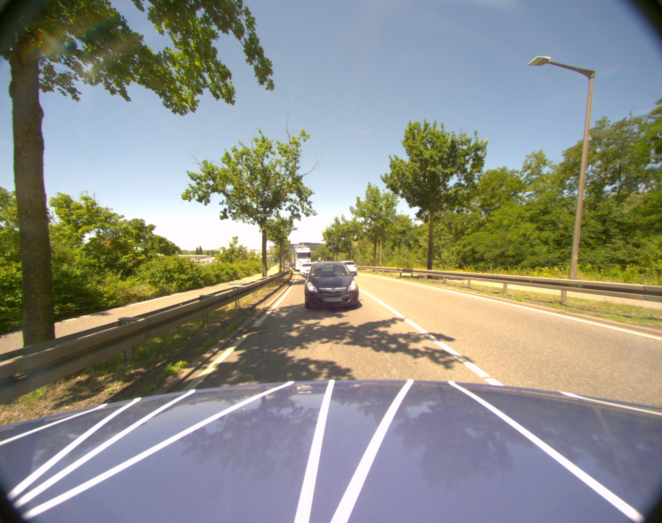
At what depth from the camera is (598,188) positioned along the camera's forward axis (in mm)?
17099

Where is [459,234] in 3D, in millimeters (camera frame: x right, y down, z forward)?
(18264, -4237, 33517)

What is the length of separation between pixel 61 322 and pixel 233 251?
26217 mm

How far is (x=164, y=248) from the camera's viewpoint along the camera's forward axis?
17.2 m

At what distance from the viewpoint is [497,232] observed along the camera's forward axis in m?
20.5

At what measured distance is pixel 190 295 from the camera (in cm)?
1034

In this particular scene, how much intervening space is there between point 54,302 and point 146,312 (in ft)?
6.14

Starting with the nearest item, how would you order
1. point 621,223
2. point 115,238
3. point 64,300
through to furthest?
1. point 64,300
2. point 115,238
3. point 621,223

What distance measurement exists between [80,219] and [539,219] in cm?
2987

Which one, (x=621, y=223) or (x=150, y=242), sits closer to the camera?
(x=150, y=242)

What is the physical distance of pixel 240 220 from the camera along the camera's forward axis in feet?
53.4

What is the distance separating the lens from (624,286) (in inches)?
384

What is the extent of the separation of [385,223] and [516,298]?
62.1 ft

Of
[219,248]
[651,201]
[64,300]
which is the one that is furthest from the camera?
[219,248]

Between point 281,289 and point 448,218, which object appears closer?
point 281,289

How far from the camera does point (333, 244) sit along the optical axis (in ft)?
161

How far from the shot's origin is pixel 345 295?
716 cm

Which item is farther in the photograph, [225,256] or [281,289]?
[225,256]

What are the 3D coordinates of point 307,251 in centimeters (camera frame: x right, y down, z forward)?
(-412, -208, 3825)

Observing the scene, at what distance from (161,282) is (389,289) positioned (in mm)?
10395

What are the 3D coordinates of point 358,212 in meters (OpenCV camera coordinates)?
(3.16, -6.07, 27.60)

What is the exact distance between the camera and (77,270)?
6.79m

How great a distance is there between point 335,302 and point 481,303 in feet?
16.7
